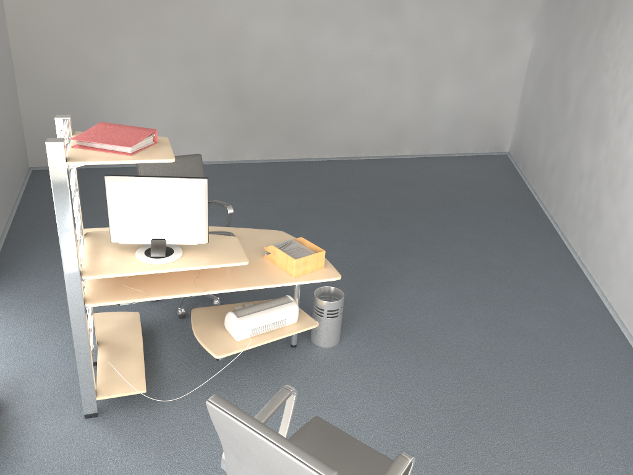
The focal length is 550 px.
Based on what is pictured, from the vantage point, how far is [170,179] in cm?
284

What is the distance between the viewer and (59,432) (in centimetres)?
293

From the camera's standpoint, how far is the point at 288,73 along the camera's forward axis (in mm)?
7212

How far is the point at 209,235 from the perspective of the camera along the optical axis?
3.22 meters

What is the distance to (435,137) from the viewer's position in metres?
8.34

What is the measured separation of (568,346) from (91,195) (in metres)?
4.94

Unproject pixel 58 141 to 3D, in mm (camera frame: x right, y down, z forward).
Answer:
(-1136, -423, 2414)

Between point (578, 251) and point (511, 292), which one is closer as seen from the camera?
point (511, 292)

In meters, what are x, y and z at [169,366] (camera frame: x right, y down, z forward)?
(-0.94, 0.82, 3.49)

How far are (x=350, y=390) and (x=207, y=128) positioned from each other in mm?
4741

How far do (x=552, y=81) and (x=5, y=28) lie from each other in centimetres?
644

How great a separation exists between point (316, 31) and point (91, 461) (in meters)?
5.87

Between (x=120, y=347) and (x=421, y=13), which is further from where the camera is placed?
(x=421, y=13)

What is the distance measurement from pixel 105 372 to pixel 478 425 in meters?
2.20

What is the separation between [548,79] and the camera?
23.4 feet

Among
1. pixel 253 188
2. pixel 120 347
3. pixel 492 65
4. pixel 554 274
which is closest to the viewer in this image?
pixel 120 347

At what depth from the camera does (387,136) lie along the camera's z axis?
8073 mm

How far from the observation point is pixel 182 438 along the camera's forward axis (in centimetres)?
295

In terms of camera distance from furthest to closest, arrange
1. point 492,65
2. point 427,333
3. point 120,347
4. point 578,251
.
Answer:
point 492,65 > point 578,251 > point 427,333 > point 120,347

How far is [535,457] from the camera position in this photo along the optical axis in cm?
300

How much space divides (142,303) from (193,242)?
1422 millimetres

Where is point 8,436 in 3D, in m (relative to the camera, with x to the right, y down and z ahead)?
(-1.62, 1.05, 2.89)
